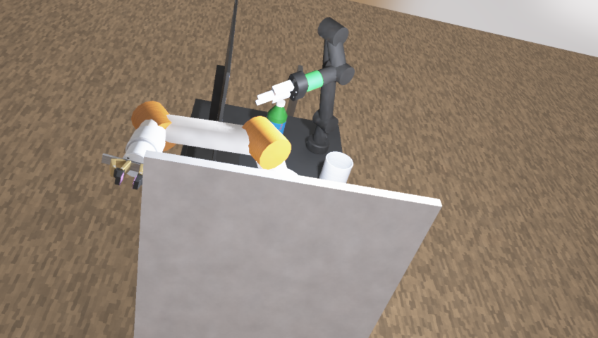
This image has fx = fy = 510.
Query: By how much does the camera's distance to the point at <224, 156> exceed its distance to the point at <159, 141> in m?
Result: That's about 0.53 m.
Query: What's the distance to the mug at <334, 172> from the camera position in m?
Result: I'd estimate 1.57 m.
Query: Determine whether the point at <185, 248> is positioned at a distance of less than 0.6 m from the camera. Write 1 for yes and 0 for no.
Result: 0
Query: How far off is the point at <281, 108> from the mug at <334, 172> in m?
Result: I get 0.29 m.
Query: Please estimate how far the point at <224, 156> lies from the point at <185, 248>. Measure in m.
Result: Just about 0.61 m.
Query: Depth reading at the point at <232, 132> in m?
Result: The camera is 1.14 m from the point at <232, 132>.
